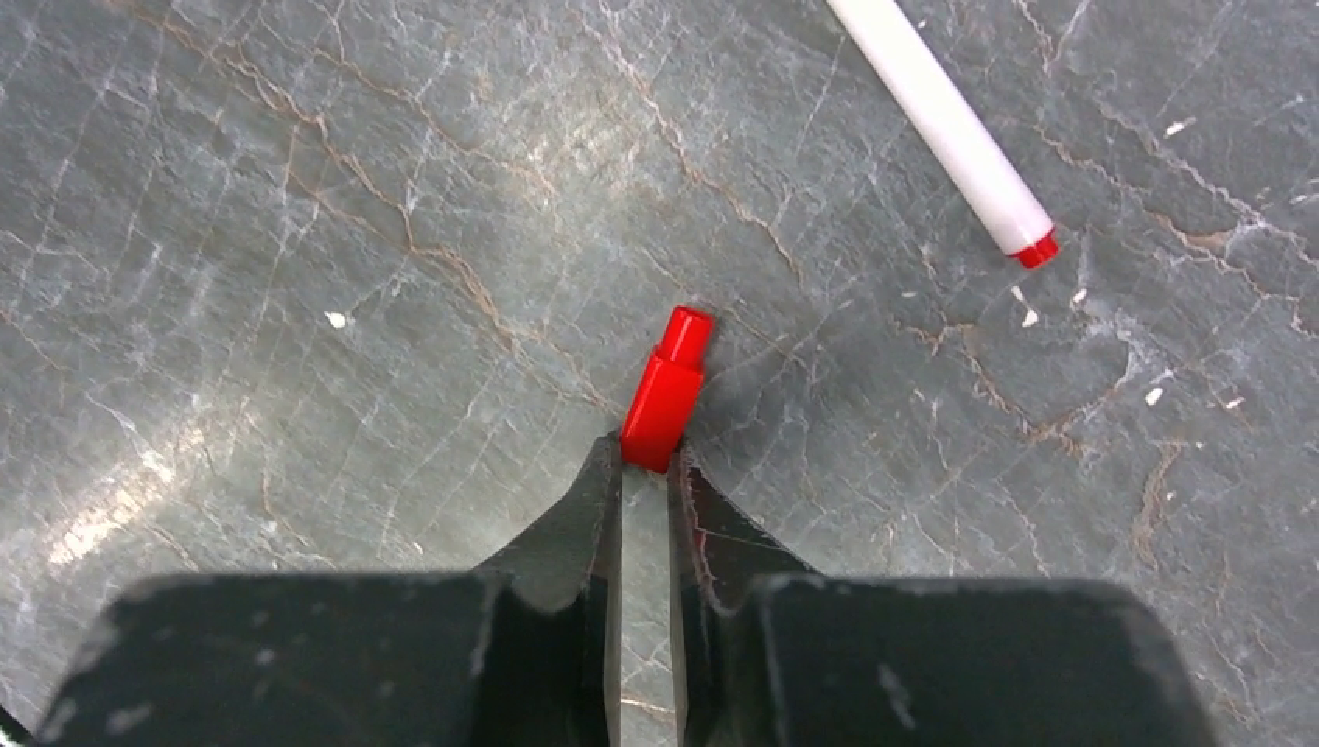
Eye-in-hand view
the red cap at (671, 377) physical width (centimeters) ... 1.2
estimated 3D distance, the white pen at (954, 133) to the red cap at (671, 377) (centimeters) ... 7.1
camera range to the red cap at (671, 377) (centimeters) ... 13.9
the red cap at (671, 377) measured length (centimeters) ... 3.5
